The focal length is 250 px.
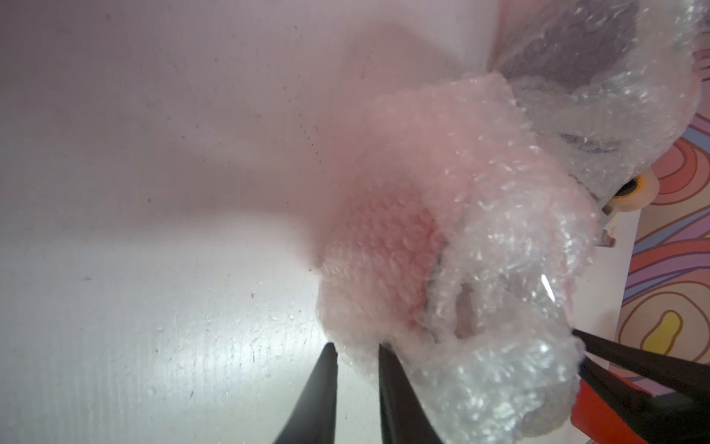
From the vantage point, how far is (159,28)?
0.107 m

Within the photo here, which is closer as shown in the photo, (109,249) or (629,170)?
(109,249)

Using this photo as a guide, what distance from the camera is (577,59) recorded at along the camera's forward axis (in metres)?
0.151

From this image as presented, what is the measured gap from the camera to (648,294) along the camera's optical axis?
0.457 m

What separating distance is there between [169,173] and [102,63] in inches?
1.78

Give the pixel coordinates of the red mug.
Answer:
(388,246)

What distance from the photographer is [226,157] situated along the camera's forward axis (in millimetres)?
125

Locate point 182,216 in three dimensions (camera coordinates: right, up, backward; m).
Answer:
(-0.084, 0.001, -0.120)

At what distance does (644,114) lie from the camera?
0.507 ft

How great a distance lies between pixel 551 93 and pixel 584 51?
0.077 ft

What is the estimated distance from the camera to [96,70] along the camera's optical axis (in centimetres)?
10.0

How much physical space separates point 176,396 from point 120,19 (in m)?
0.168

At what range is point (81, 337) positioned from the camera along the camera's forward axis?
0.110 meters

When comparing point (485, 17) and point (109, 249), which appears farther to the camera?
point (485, 17)

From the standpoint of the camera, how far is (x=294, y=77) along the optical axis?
0.135 m

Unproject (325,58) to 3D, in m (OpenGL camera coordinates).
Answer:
(-0.016, 0.085, -0.141)

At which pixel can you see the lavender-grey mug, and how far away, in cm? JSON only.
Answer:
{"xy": [568, 50], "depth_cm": 15.4}

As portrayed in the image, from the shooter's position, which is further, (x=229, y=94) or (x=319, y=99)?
(x=319, y=99)
